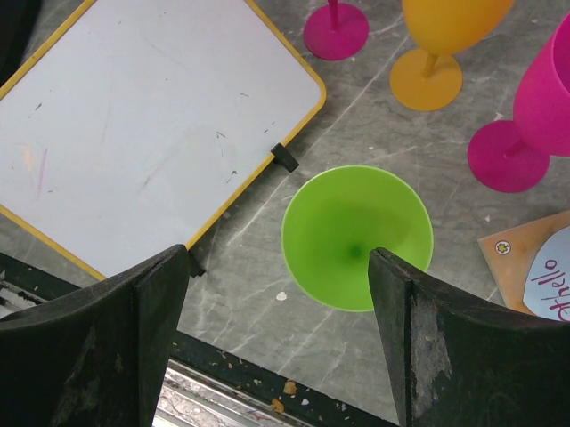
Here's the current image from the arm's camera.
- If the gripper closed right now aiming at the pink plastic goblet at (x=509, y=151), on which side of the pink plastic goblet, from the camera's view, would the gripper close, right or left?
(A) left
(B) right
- (A)
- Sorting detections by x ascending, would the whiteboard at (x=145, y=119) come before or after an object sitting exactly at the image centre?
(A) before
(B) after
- (A)
